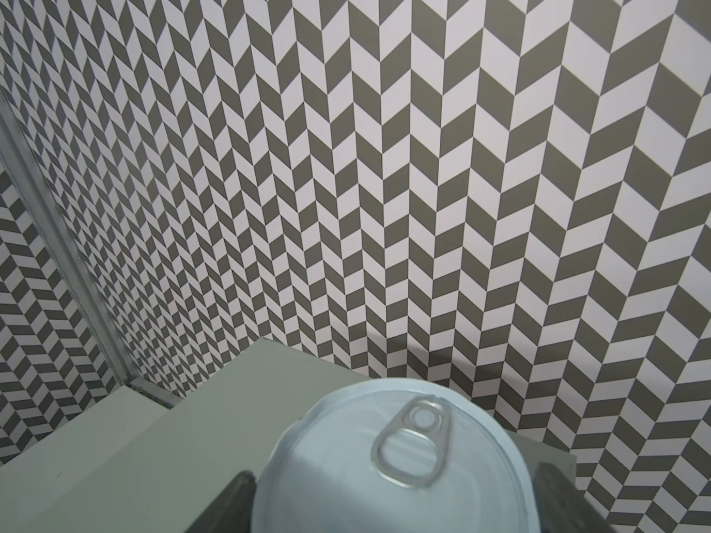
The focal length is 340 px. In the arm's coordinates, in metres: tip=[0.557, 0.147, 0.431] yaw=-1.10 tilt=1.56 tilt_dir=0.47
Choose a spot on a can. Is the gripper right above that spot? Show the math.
Can: pixel (396, 500)
Spot straight below the gripper: (374, 489)
Gap right in the image ≈ 0.005 m
Gap up in the image ≈ -0.008 m
Image right, in the arm's axes = (cos(yaw), sin(yaw)) = (cos(-1.10), sin(-1.10)) = (0.454, -0.891)
Image up, in the arm's axes = (-sin(yaw), cos(yaw)) = (0.891, 0.454)
Move = gap right * image right + gap up * image up = 0.005 * (0.454, -0.891) + (-0.008) * (0.891, 0.454) = (-0.005, -0.008) m
New position = tip + move = (0.557, 0.147) + (-0.005, -0.008) = (0.552, 0.139) m
Distance to move = sqrt((-0.005)^2 + (-0.008)^2) = 0.009 m
Lined up (within 0.02 m)? 0.009 < 0.02, so yes
